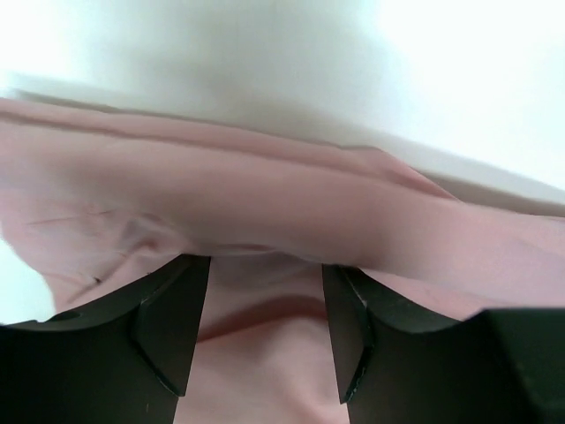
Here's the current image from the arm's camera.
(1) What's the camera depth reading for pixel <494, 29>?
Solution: Approximately 9.4 cm
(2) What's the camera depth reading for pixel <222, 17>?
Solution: Approximately 10.2 cm
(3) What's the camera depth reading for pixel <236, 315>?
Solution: Approximately 15.4 cm
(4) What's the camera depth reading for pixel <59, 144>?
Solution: Approximately 12.3 cm
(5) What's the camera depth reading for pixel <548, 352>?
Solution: Approximately 3.1 cm
